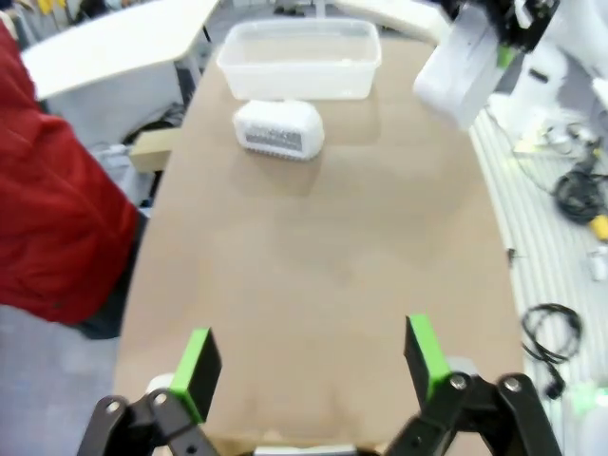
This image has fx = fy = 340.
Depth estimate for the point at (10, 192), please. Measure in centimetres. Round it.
40
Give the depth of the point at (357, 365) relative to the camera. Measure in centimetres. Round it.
43
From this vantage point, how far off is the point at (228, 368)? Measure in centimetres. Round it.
43
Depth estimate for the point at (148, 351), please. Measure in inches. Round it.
18
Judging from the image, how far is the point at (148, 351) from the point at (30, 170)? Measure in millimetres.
353
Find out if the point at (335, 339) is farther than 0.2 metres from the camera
Yes.
